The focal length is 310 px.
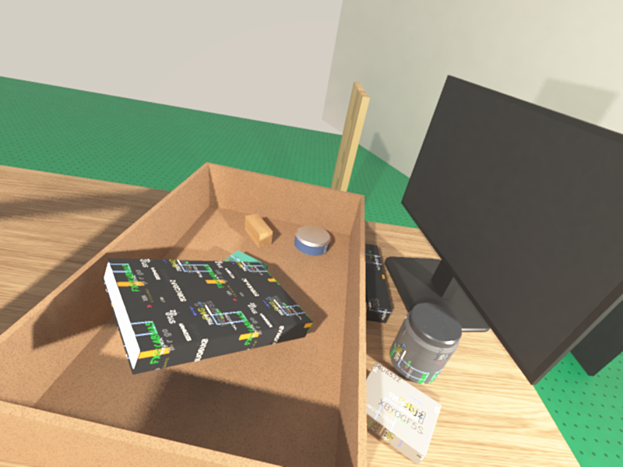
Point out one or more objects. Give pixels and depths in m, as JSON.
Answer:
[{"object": "monitor", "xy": [515, 222], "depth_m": 0.483}, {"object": "block", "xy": [258, 230], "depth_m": 0.710}, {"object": "can", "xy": [312, 240], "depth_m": 0.718}, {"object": "jar", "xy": [425, 342], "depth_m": 0.458}]

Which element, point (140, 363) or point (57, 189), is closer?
point (140, 363)

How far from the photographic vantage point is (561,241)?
41.1 centimetres

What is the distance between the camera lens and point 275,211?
2.687 feet

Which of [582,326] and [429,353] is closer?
[582,326]

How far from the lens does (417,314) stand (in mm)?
482

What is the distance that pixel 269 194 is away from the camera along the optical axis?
0.795 metres

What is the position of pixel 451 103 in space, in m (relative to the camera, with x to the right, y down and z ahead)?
(0.297, -0.277, 0.665)

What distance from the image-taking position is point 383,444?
421 millimetres

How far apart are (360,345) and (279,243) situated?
39.4 cm

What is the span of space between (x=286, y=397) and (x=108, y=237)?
511 millimetres

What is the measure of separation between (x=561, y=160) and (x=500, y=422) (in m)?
0.390

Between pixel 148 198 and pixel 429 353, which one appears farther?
pixel 148 198

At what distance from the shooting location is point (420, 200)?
0.763 m

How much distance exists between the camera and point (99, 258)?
0.453 m

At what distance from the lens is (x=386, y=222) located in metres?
2.843

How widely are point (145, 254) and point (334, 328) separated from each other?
14.56 inches

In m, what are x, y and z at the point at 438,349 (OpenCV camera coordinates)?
(0.183, 0.169, 0.454)
